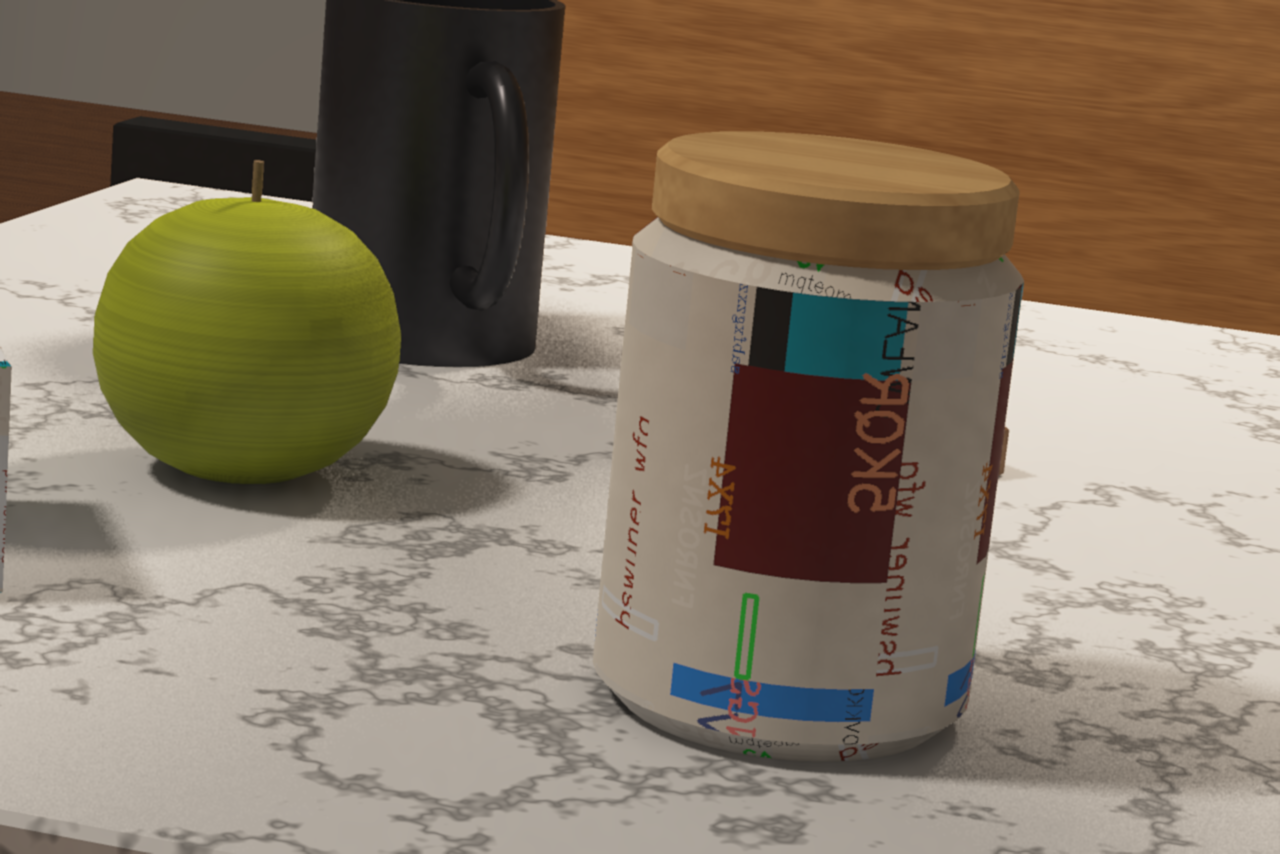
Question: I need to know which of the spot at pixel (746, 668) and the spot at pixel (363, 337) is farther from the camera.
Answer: spot at pixel (363, 337)

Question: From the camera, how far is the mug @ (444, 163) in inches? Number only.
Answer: 33.2

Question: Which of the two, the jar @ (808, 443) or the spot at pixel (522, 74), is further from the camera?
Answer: spot at pixel (522, 74)

